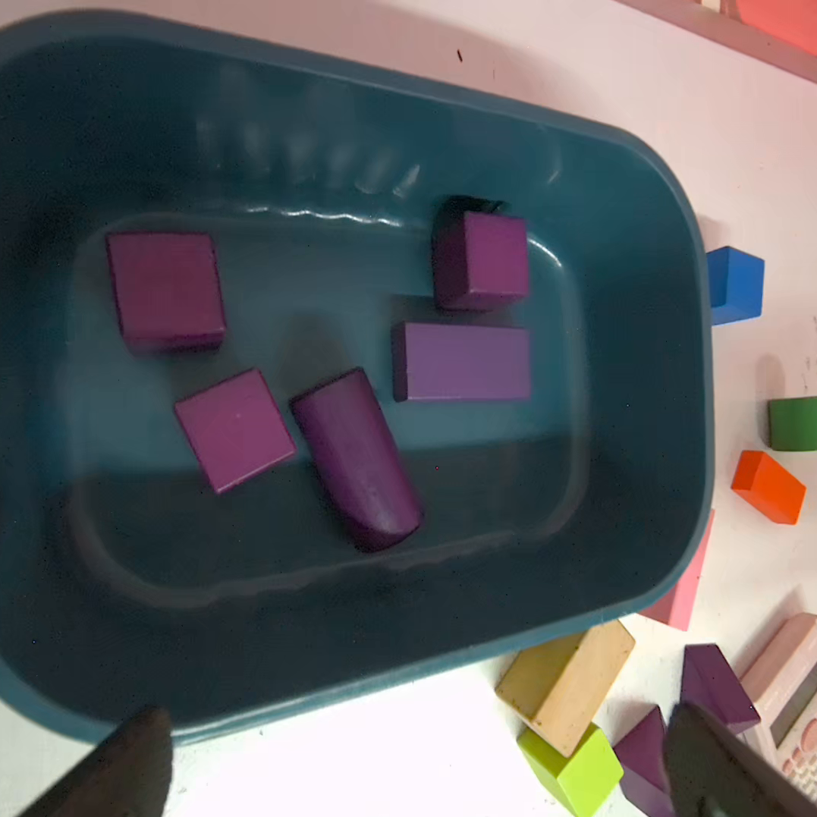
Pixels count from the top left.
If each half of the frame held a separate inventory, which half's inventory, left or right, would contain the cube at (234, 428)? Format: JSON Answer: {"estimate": "left"}
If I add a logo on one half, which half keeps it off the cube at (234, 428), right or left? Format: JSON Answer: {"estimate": "right"}
